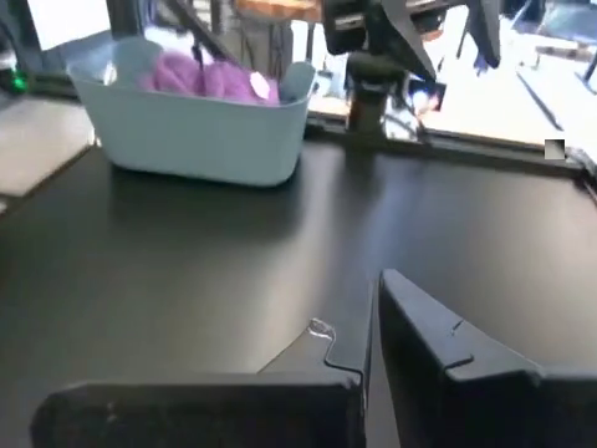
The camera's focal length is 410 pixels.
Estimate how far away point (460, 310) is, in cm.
39.7
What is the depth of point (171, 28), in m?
0.595
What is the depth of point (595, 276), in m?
0.465
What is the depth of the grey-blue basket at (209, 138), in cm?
43.9
